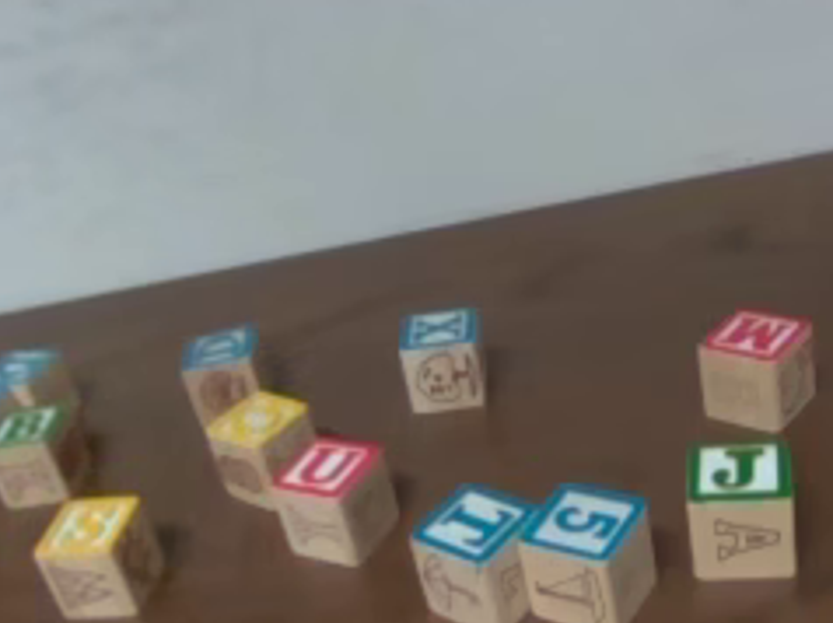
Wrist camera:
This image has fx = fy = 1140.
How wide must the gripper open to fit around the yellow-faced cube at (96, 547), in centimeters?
4 centimeters
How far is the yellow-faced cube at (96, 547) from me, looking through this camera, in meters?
0.38 meters
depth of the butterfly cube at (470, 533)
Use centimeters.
34 centimeters
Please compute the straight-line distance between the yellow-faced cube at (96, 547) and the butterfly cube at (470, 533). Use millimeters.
129 millimeters
